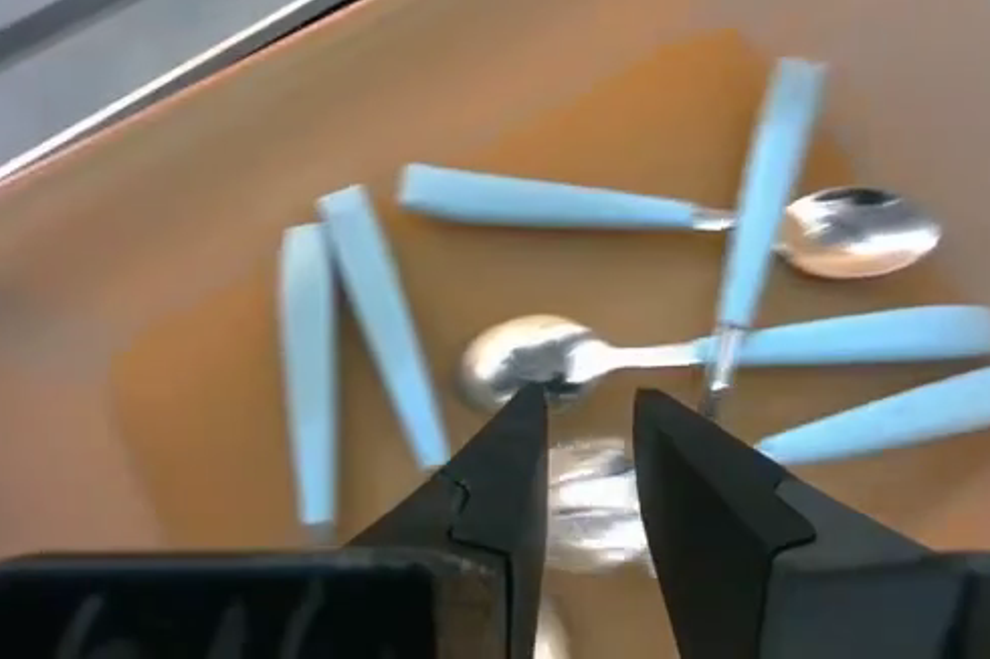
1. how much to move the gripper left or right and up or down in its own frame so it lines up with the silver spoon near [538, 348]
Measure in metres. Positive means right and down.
-0.009, 0.022
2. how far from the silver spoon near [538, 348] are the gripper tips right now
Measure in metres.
0.080
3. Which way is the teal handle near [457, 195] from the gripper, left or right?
left
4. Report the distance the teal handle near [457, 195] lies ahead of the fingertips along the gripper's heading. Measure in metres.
0.102
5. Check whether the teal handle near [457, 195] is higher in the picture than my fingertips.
yes
